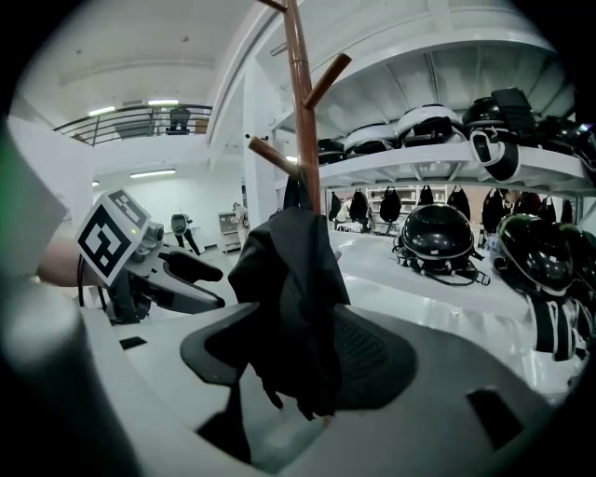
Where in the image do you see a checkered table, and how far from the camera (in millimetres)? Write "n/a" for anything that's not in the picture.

n/a

Do you have the rack in sight? (Y/N)

Y.

